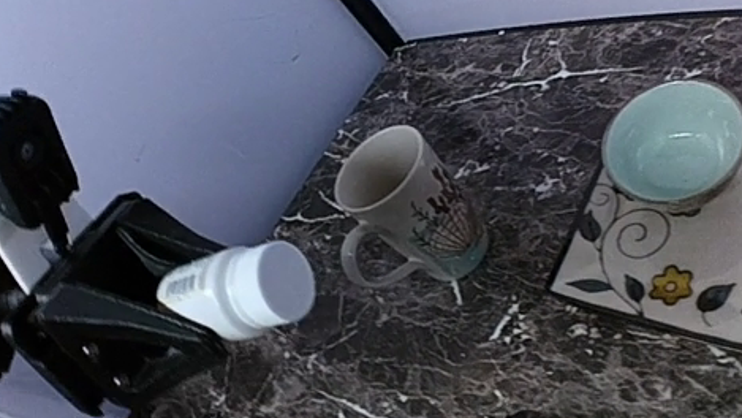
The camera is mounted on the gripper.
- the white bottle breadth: 3.2 cm.
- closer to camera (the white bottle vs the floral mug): The white bottle.
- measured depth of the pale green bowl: 39.7 cm.
